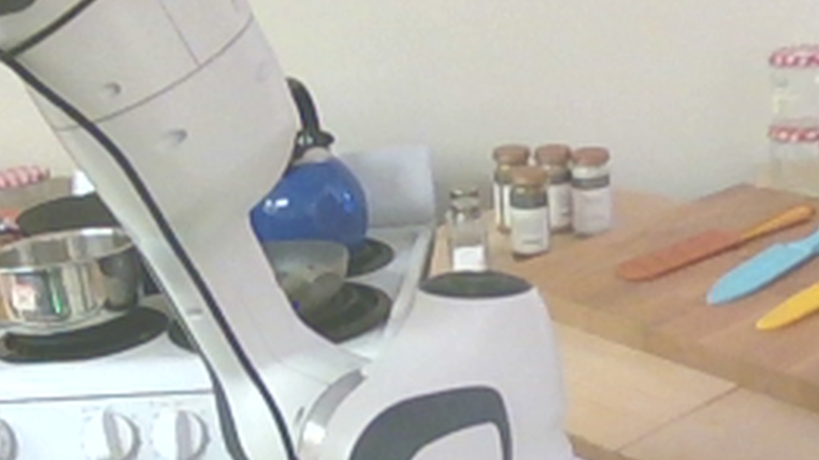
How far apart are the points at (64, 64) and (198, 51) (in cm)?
5.7
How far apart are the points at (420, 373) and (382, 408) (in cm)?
3.3
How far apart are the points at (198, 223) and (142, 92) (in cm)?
7.6
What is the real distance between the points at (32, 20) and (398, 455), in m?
0.287
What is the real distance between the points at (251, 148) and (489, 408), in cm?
21.3
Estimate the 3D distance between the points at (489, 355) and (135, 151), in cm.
24.7
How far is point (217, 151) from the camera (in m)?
0.554
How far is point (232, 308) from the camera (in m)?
0.715
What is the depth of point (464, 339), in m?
0.704
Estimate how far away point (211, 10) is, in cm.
53.5
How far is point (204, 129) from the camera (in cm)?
54.7
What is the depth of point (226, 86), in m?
0.546
